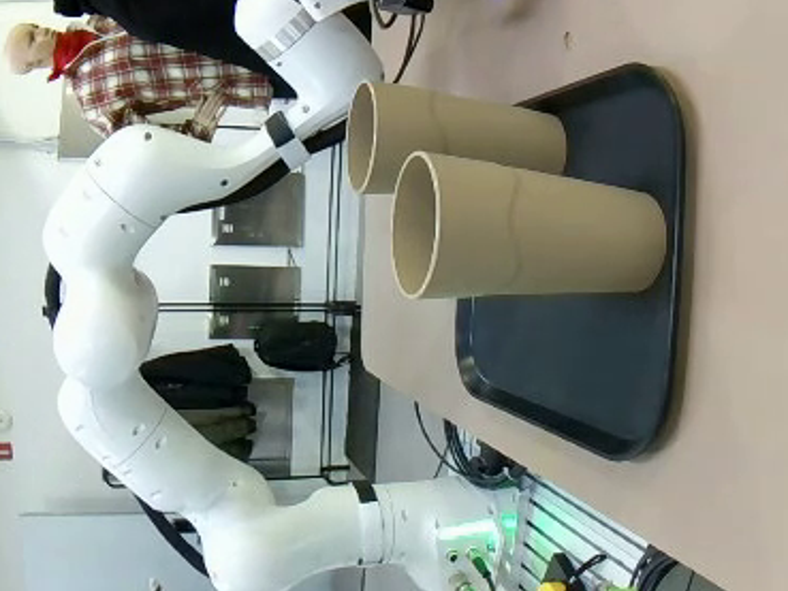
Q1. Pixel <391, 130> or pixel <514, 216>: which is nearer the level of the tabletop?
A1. pixel <514, 216>

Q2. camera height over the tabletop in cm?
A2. 30.7

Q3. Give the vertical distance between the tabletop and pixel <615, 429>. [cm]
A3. 0.0

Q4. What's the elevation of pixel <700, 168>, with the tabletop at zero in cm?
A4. 0.0

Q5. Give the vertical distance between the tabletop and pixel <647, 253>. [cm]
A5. 1.6

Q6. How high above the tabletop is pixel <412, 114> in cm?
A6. 13.3

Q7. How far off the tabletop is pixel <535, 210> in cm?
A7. 10.1

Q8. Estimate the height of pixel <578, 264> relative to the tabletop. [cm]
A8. 6.6

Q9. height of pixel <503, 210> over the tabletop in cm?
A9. 12.2

